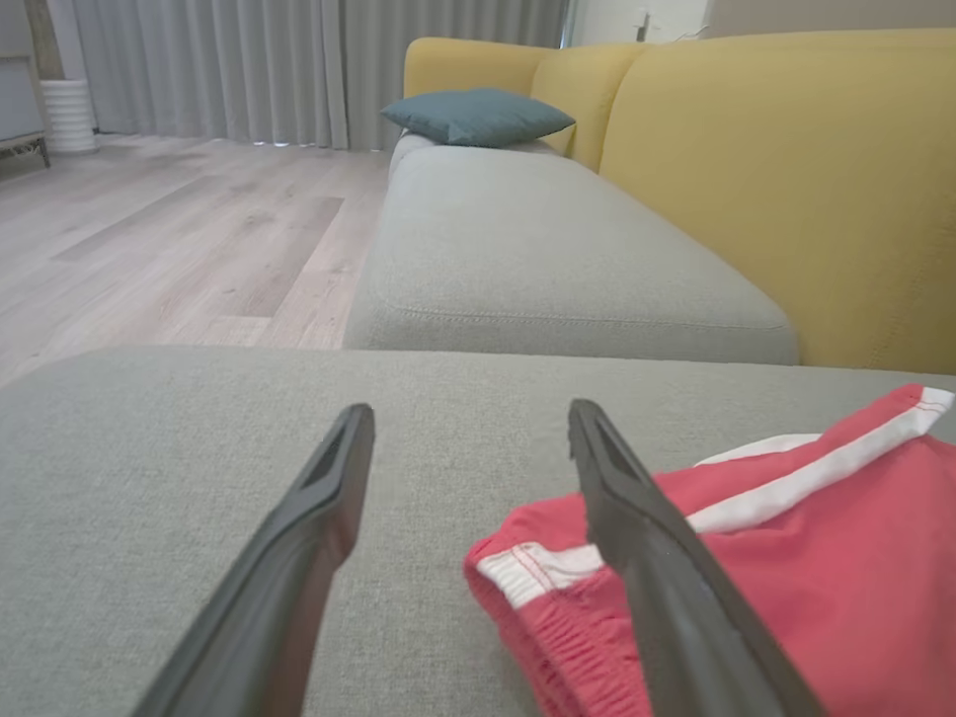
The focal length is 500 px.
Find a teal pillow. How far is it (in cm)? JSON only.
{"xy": [475, 116], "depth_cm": 149.8}
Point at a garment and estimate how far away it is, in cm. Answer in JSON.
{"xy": [833, 585], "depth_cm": 18.0}
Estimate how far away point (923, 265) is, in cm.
51.7
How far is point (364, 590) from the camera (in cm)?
20.6
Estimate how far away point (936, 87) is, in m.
0.501
